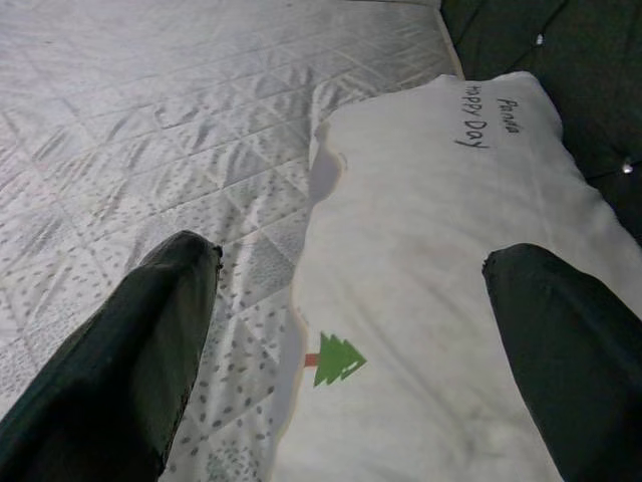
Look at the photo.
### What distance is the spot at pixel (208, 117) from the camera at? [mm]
about 754mm

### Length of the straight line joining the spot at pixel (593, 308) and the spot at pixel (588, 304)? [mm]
about 1mm

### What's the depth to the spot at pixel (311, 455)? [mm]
about 294mm

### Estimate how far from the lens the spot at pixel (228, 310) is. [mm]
about 486mm

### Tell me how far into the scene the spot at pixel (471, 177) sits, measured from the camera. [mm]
about 383mm

